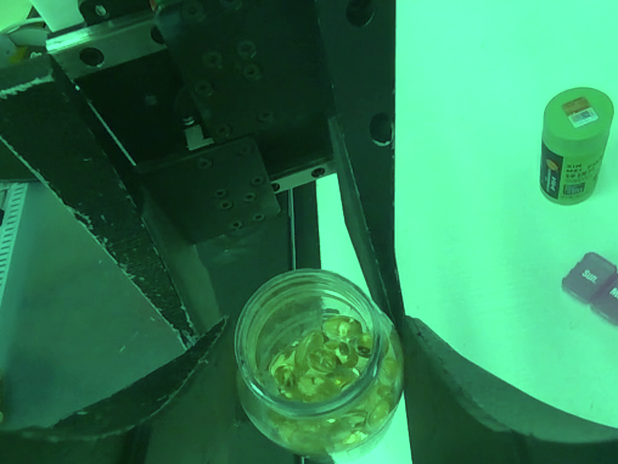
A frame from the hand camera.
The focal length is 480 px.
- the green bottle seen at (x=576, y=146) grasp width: 5 cm.
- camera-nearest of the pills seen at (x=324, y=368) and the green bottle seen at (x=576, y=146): The pills.
